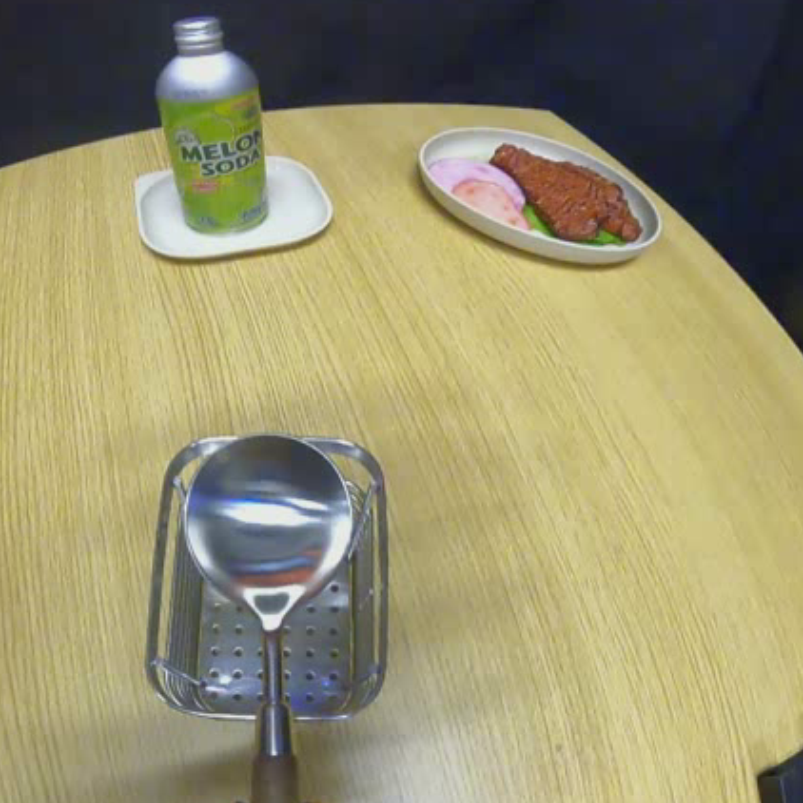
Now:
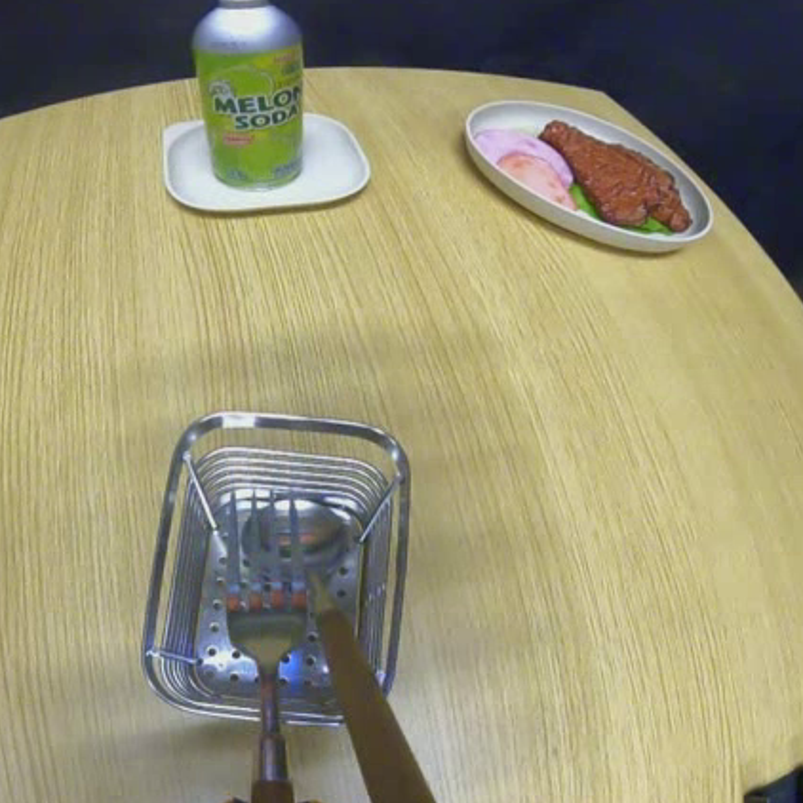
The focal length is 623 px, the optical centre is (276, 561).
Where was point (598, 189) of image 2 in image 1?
[549, 207]
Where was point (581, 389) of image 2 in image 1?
[547, 400]
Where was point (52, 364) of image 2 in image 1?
[44, 411]
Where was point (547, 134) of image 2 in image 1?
[497, 158]
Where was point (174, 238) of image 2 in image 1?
[152, 286]
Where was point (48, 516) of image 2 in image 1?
[49, 554]
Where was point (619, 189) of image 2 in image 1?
[569, 205]
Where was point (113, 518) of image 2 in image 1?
[111, 552]
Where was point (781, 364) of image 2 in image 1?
[742, 358]
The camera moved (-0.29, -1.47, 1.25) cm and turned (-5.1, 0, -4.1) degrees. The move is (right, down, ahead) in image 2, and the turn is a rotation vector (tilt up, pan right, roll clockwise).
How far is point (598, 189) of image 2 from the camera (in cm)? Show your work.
Same point in image 1: (549, 207)
Lens distortion: too large to triangulate
Estimated depth ≈ 31.9 cm
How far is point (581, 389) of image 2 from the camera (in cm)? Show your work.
Same point in image 1: (547, 400)
Lens distortion: too large to triangulate
Estimated depth ≈ 30.3 cm
